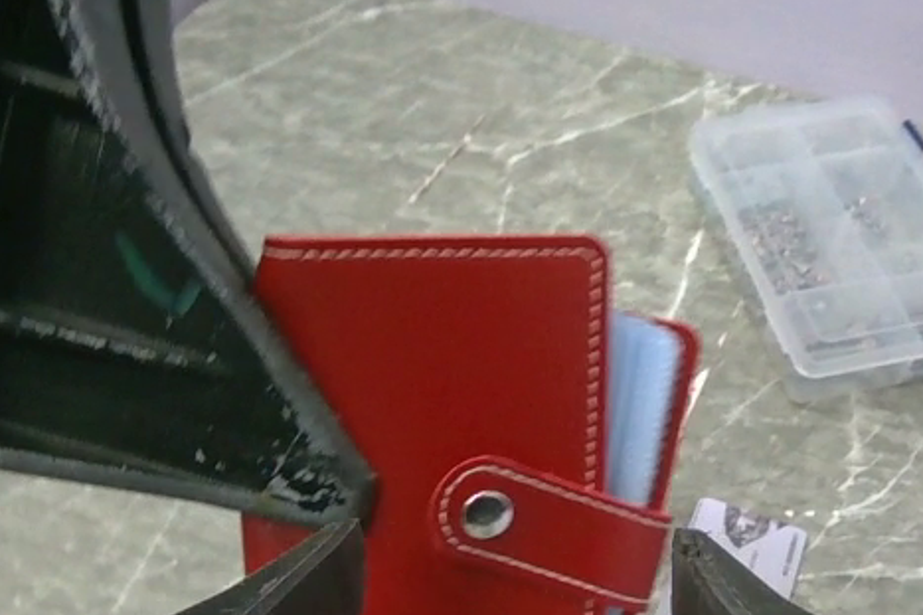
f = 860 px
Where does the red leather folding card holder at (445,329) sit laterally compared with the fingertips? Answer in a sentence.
The TCP must translate sideways to align with the red leather folding card holder at (445,329), by 13 millimeters to the left.
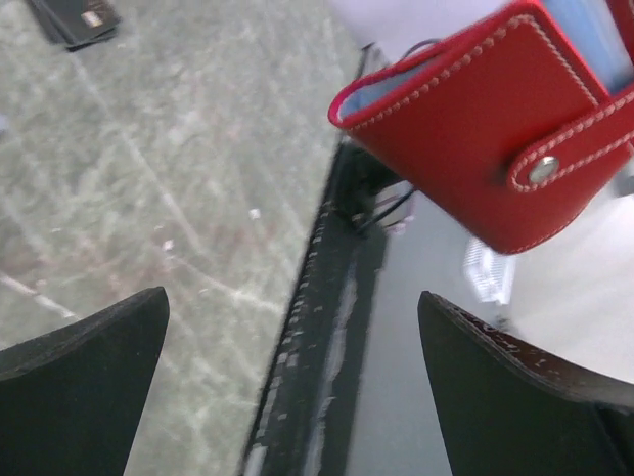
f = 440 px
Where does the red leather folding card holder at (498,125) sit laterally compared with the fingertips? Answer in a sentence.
The TCP must translate sideways to align with the red leather folding card holder at (498,125), by 59 millimeters to the right.
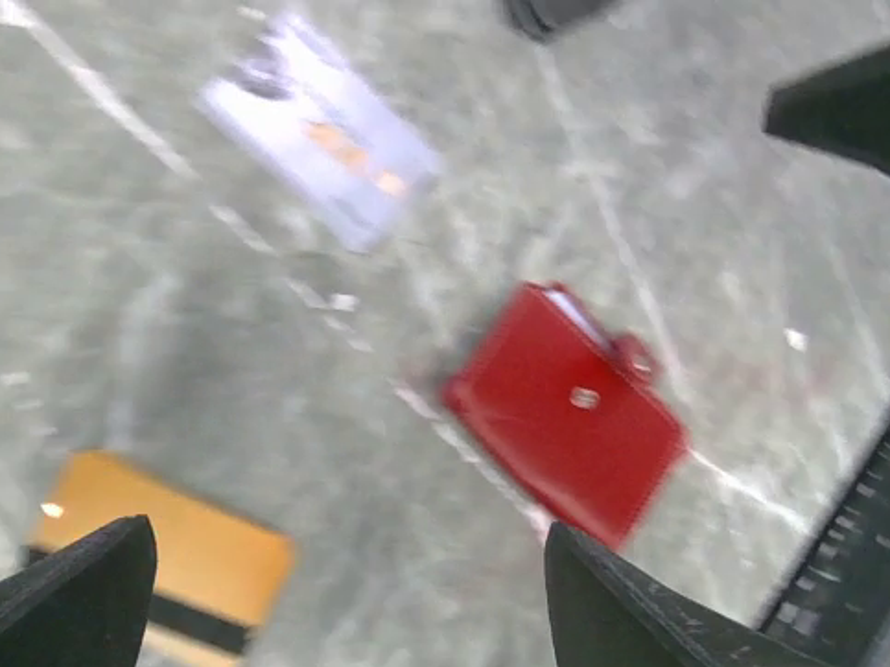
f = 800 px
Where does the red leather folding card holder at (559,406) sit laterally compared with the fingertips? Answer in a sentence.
The TCP must translate sideways to align with the red leather folding card holder at (559,406), by 80 millimeters to the right.
